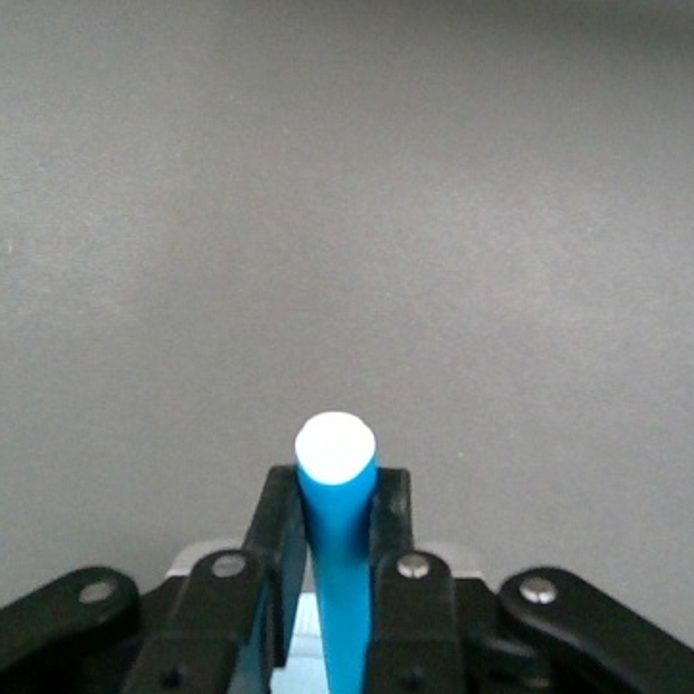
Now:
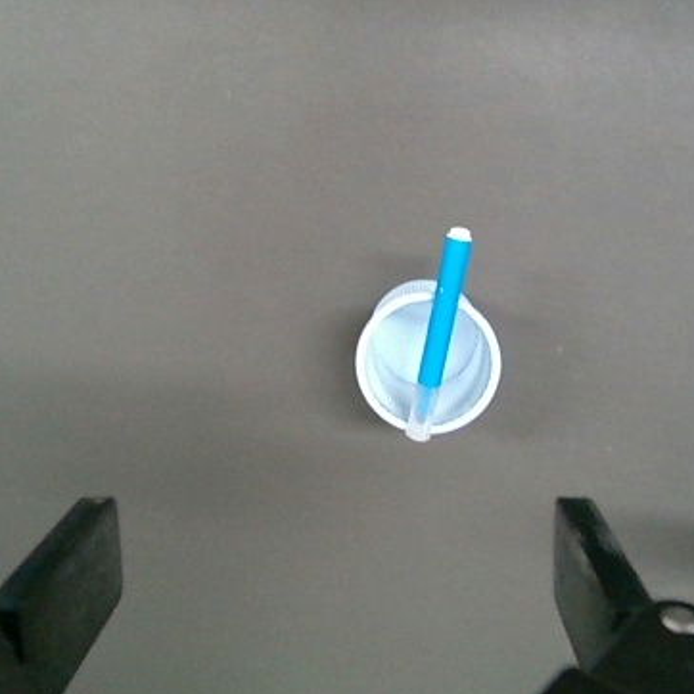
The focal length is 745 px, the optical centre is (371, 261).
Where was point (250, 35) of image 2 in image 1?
[65, 161]
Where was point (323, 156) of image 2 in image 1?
[158, 360]
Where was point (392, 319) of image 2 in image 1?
hidden
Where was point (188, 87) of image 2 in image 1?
out of view
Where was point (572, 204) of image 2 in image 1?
[578, 465]
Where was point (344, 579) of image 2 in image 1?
out of view
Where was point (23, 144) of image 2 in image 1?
out of view
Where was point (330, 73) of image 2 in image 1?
[187, 228]
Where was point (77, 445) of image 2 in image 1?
out of view
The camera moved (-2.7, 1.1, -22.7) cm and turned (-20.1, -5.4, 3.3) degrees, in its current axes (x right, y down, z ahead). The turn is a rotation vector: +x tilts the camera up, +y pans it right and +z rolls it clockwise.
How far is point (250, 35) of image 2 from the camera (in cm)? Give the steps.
Match in image 1: (65, 161)
Lens distortion: small
With the camera's turn undone = (65, 161) rotated by (20.1, 5.4, -3.3) degrees = (102, -103)
Parallax in x = 102 - 250 = -148 px
Pixels from centre = 102 - 371 = -269 px
Depth = (focal length * move right - pixels from centre * move ahead) / parallax = (745 * (-2.7) - (-269) * (-22.7)) / (-148) = (-2011.5 - 6106.3) / (-148) = -8117.8 / (-148) = 54.9 cm
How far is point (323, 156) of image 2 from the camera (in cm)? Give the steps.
Match in image 1: (158, 360)
Lens distortion: small
With the camera's turn undone = (158, 360) rotated by (20.1, 5.4, -3.3) degrees = (229, 106)
Parallax in x = 229 - 323 = -94 px
Pixels from centre = 229 - 371 = -142 px
Depth = (focal length * move right - pixels from centre * move ahead) / parallax = (745 * (-2.7) - (-142) * (-22.7)) / (-94) = (-2011.5 - 3223.4) / (-94) = -5234.9 / (-94) = 55.7 cm
